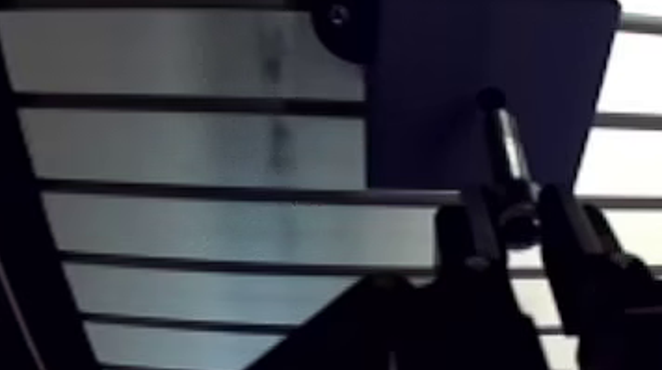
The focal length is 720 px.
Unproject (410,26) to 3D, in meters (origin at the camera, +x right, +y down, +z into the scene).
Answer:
(0.023, -0.046, 0.205)

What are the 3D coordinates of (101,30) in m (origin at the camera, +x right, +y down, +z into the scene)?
(-0.097, -0.063, 0.284)

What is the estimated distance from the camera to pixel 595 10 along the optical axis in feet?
0.652

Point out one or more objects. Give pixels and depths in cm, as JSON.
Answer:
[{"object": "dark block", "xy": [462, 10], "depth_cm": 20.1}]

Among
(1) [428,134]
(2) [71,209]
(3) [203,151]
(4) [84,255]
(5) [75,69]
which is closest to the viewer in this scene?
(1) [428,134]

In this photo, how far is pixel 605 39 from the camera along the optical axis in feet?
0.671

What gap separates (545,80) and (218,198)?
0.590 feet

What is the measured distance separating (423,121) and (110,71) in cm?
14.6

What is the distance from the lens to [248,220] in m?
0.349

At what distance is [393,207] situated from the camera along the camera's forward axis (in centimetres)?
34.2

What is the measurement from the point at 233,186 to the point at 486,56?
0.538ft

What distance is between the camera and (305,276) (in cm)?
37.4

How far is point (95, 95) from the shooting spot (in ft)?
1.016

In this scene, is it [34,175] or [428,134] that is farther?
[34,175]

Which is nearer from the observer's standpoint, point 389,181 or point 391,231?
point 389,181

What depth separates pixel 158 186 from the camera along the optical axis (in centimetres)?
34.1

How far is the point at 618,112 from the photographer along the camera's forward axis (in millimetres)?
306

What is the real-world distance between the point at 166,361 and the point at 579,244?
0.337 metres
